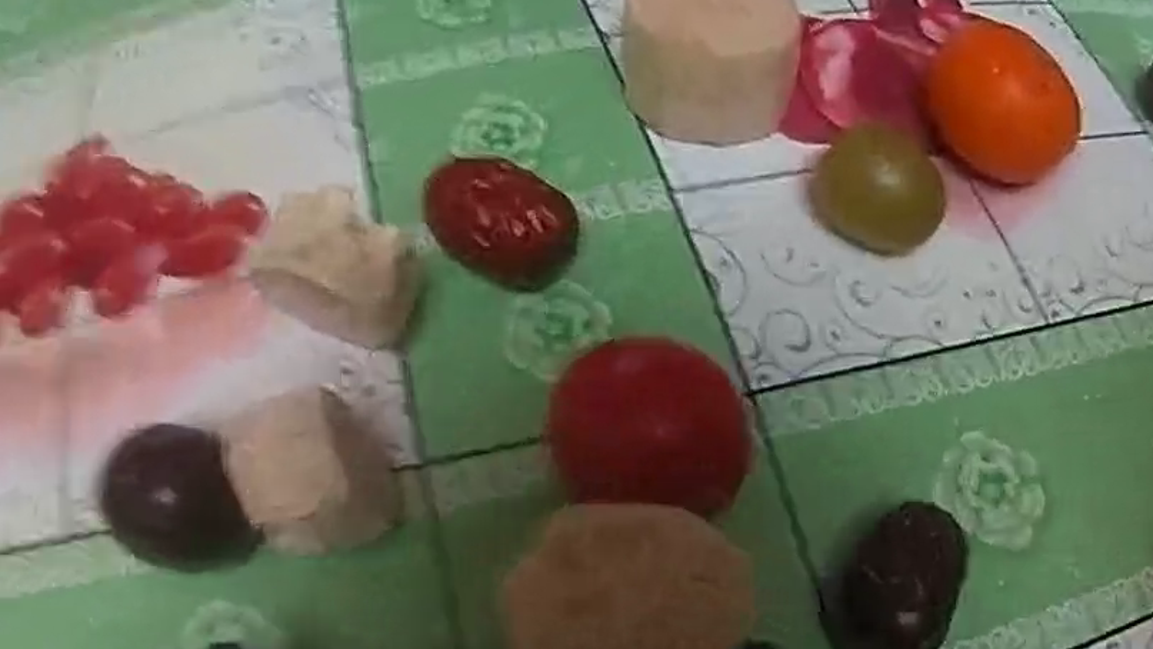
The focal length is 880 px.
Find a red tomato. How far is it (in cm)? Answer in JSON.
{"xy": [646, 422], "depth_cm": 12.1}
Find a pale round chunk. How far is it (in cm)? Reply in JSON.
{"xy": [630, 603], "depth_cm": 10.6}
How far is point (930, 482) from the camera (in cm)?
13.8
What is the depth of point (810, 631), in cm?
13.0
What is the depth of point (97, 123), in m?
0.192
